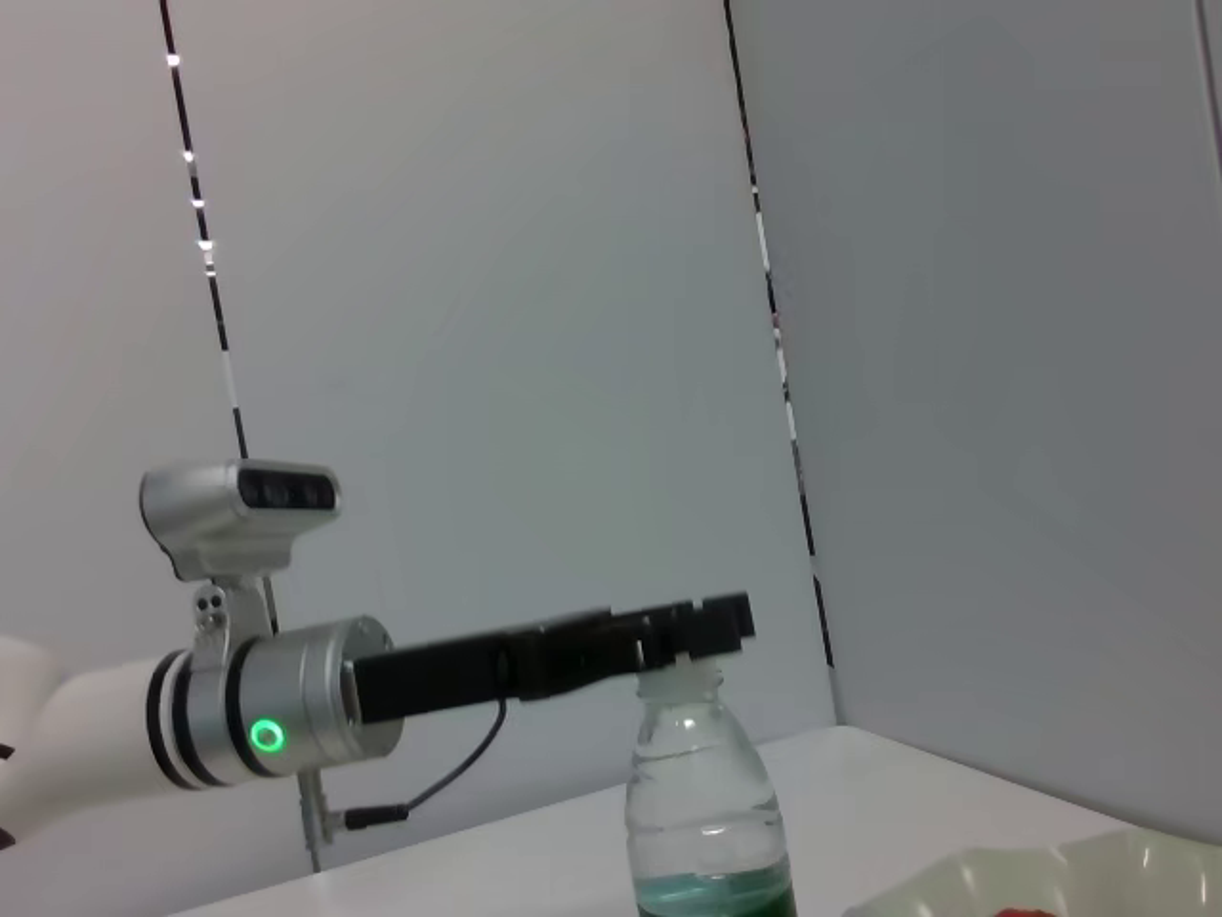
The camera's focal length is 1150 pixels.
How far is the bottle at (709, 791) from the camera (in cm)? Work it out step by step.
True span ~ 5.7 cm
Opposite edges: (624, 802), (772, 783)
Apparent span = sqrt((772 - 624)**2 + (802 - 783)**2) = 149 px
Depth = focal length * true span / apparent span = 1150 * 5.7 / 149 = 44.0 cm
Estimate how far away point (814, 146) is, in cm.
83.1
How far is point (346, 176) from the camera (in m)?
0.808
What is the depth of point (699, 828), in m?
0.423
